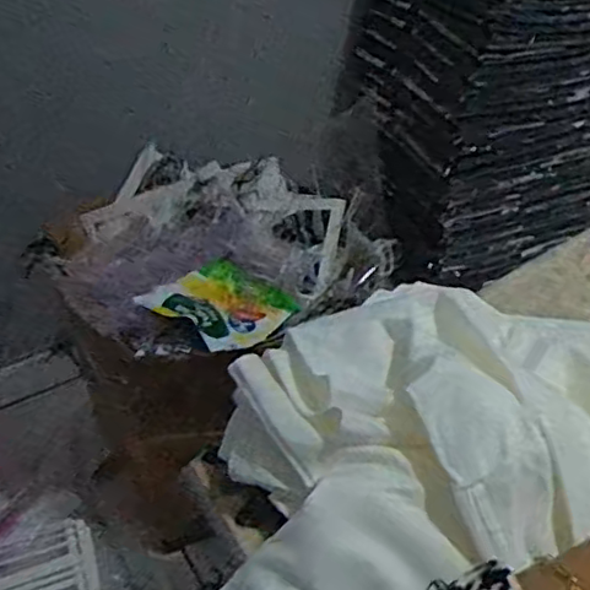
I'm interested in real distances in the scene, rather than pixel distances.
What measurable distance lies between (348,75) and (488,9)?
0.235 m

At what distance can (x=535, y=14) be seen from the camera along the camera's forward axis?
888 millimetres

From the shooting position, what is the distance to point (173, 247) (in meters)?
0.775

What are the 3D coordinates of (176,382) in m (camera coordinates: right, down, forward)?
(-0.106, 0.078, 0.650)

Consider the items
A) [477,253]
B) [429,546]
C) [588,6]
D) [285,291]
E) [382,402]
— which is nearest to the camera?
[429,546]

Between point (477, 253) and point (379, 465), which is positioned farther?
point (477, 253)

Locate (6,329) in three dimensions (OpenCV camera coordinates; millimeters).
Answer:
(-374, 45, 954)

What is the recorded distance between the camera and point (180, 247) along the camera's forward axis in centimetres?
77.7

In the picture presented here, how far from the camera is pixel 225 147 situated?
3.337 feet

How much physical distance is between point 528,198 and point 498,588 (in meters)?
0.786

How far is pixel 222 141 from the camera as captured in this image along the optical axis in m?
1.010

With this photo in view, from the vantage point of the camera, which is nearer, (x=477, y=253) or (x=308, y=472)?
(x=308, y=472)

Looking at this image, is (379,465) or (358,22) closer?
(379,465)

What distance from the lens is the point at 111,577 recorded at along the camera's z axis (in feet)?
2.351

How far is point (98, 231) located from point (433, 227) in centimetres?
45.3

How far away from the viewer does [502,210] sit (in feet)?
3.391

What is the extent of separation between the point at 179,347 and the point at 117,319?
6.5 cm

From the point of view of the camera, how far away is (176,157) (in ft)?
2.721

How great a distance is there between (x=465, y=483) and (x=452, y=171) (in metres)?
0.635

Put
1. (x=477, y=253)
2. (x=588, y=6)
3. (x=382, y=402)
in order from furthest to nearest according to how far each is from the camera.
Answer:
(x=477, y=253)
(x=588, y=6)
(x=382, y=402)

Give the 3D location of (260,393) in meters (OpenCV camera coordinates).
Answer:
(-0.022, 0.063, 0.468)

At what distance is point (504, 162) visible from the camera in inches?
39.11

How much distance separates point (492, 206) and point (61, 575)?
0.716m
